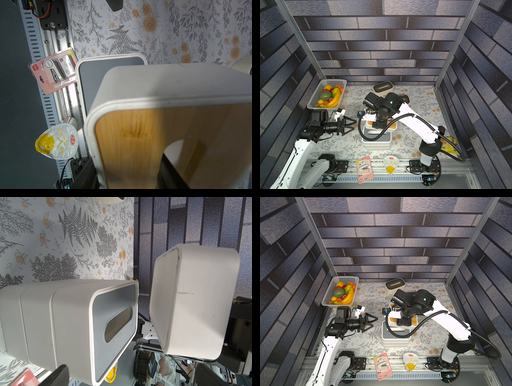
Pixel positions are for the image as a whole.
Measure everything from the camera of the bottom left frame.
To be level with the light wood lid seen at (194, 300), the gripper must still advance 5.2 centimetres.
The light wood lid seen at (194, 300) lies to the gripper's right.
